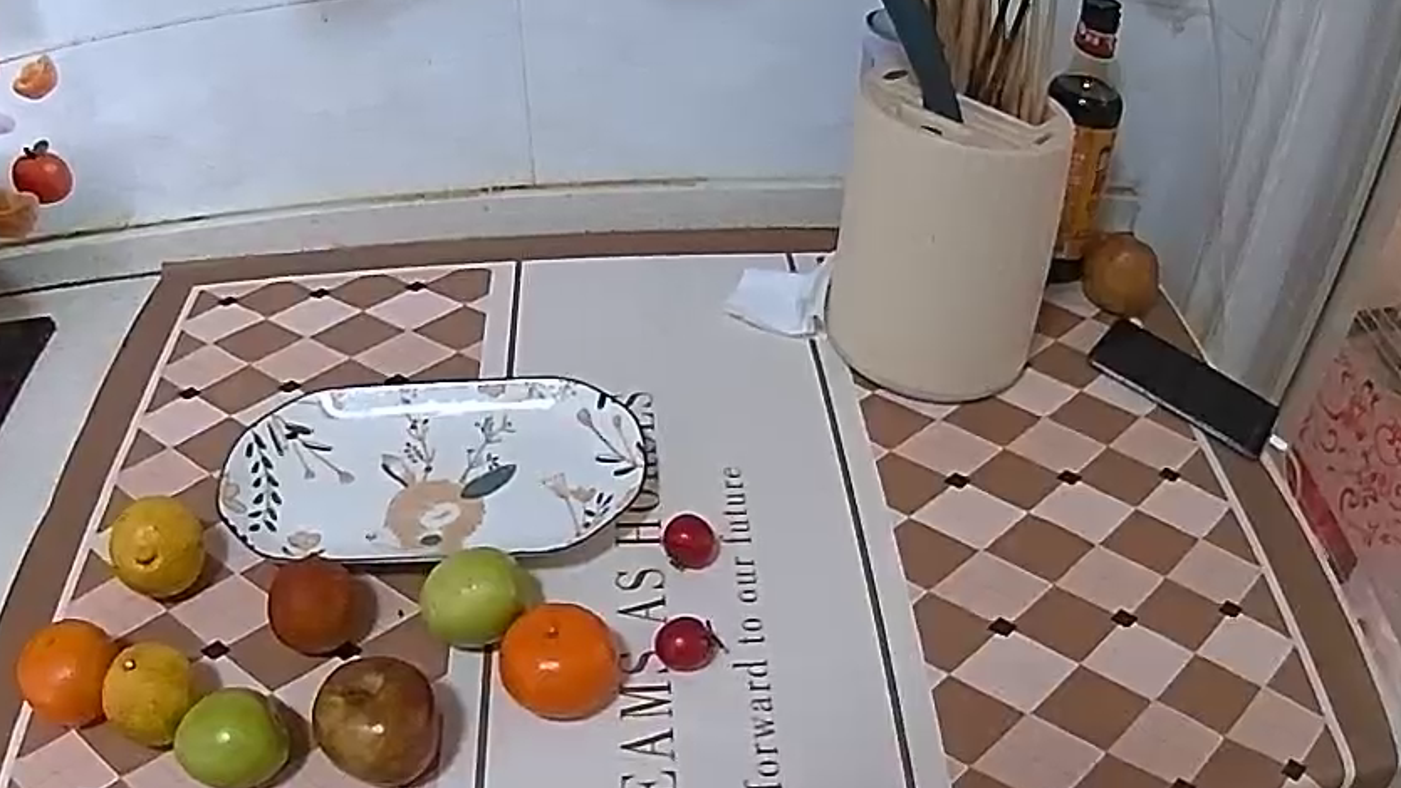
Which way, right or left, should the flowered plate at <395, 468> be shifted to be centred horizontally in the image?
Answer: right
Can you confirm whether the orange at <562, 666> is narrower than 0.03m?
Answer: no
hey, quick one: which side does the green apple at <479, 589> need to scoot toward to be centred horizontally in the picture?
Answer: right
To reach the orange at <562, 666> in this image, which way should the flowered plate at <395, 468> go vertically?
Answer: down
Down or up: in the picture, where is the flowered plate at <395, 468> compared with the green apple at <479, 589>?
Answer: up
